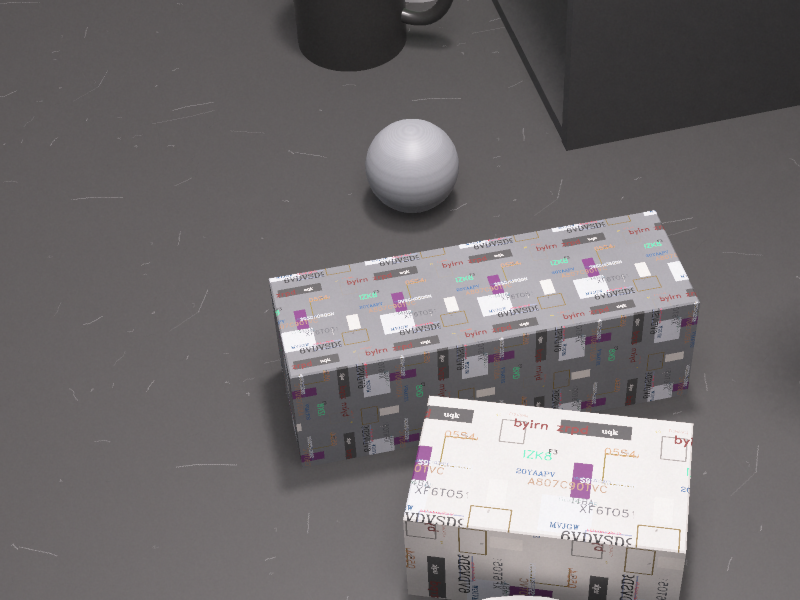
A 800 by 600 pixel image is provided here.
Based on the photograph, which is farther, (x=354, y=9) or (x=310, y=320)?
(x=354, y=9)

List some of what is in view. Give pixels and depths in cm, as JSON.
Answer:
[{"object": "ball", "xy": [412, 165], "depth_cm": 91.2}]

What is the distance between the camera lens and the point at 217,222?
0.954 metres

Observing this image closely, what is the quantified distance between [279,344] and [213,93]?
0.275m

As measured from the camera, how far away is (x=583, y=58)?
93.7cm

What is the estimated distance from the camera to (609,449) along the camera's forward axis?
73.9 cm

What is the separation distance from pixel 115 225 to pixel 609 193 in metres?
0.305

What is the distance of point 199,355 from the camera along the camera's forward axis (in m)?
0.878

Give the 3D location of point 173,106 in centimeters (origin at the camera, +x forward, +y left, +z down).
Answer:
(103.5, 15.1, -12.9)

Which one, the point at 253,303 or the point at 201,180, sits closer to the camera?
the point at 253,303

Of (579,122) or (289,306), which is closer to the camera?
(289,306)

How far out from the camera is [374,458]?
0.821 meters

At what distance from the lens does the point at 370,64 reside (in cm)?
105.2

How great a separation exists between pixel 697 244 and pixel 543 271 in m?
0.154

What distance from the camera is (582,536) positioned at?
705 millimetres

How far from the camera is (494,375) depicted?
0.797 meters

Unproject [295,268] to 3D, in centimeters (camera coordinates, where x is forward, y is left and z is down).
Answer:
(92.3, 6.2, -1.9)

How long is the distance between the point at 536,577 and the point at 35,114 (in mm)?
502
